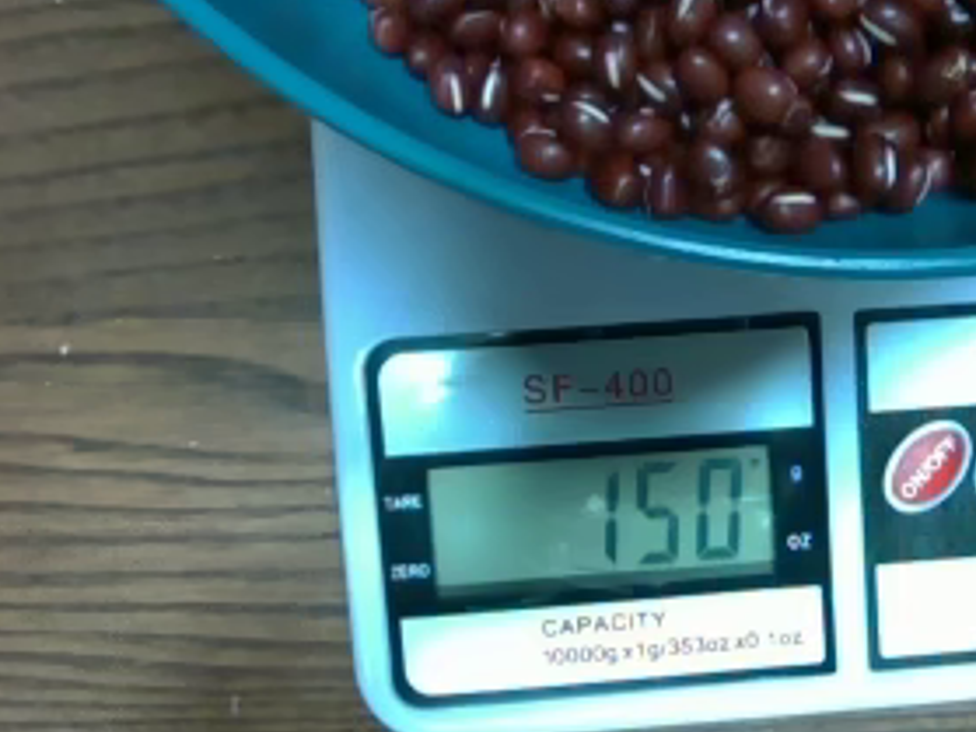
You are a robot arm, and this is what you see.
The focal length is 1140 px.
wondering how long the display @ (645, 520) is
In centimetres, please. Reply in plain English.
It measures roughly 5.2 cm.
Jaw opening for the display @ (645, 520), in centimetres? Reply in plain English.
1.9 cm
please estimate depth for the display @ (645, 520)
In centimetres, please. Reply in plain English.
It's 17.4 cm away.
